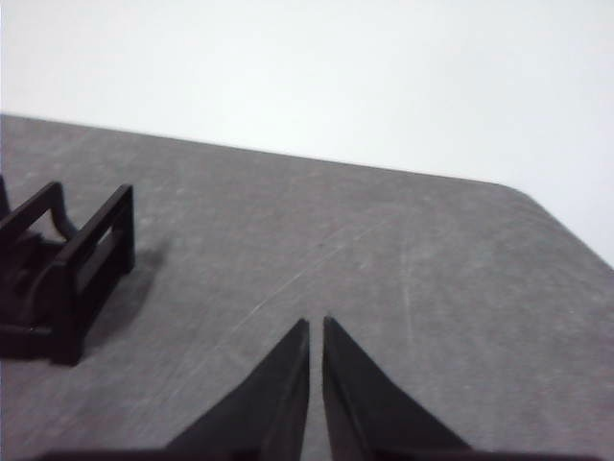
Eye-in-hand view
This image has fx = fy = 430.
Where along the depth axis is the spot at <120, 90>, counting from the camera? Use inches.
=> approx. 26.3 inches
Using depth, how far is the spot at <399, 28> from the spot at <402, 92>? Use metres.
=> approx. 0.092 metres
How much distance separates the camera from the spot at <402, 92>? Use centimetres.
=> approx. 67.7 centimetres
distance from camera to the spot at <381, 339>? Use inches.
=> approx. 13.9 inches
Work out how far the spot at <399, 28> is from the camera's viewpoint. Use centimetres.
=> approx. 63.0 centimetres
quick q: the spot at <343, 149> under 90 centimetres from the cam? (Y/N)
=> Y
